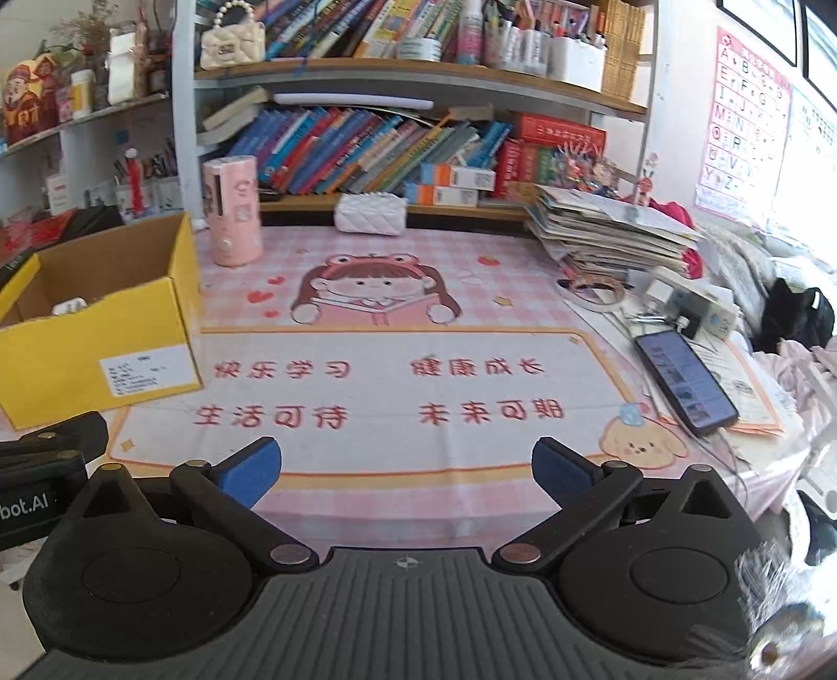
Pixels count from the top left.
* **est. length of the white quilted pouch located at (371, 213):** 12.5 cm.
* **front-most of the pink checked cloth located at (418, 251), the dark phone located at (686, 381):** The dark phone.
